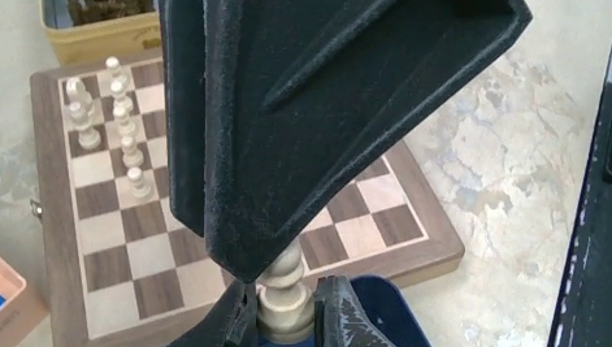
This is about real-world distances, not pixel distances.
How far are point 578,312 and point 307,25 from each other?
37.3 centimetres

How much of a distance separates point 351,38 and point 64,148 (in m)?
0.400

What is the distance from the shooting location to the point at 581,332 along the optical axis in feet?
1.263

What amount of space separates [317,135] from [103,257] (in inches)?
12.63

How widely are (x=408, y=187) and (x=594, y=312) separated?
16.3cm

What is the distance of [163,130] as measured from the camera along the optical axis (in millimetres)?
466

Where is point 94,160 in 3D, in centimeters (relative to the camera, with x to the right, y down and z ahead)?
(-16.6, -1.0, 44.6)

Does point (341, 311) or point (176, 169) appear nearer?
point (341, 311)

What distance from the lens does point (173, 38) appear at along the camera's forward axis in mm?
129

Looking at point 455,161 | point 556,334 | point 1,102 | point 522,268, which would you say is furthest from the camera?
point 1,102

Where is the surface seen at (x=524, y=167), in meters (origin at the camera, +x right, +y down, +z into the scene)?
(0.191, -0.005, 0.481)

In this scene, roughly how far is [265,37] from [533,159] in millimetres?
436

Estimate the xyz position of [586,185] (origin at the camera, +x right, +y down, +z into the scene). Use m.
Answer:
(0.240, 0.010, 0.468)

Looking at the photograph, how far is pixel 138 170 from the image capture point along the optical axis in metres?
0.411

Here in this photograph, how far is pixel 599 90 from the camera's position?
1.779ft

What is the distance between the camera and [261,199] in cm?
11.2

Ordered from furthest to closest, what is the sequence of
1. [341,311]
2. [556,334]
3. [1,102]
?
1. [1,102]
2. [556,334]
3. [341,311]

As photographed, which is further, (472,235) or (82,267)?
(472,235)

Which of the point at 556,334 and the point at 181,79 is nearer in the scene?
the point at 181,79

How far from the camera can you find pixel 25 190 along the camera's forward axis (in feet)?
1.505

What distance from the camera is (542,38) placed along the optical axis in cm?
59.0

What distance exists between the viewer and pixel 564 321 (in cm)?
39.0

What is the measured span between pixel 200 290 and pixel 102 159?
5.69 inches
